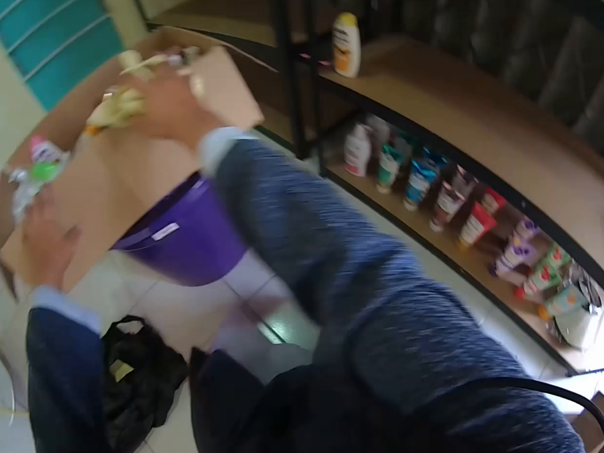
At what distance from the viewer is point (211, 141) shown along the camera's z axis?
0.882 ft

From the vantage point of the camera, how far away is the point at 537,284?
633 millimetres

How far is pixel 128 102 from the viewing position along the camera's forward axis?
0.312 metres

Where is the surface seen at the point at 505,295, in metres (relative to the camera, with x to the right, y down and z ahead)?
(0.620, 0.196, 0.742)

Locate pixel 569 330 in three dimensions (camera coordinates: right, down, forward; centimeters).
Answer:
(78.3, 28.3, 57.3)

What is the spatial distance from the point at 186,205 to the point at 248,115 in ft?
0.669

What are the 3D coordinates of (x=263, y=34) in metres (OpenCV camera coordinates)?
(-0.121, -0.564, 0.742)

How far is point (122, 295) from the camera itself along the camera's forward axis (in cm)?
91.9

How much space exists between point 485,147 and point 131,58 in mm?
658

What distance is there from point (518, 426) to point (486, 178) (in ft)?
1.943

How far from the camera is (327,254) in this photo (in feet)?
0.676

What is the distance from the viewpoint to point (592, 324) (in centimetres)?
57.0

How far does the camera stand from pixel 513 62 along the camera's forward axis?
2.202ft

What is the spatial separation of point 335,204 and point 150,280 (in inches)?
36.66

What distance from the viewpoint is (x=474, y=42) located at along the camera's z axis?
768 mm

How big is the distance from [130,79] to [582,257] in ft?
2.773

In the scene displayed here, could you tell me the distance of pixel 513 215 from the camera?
75.4cm
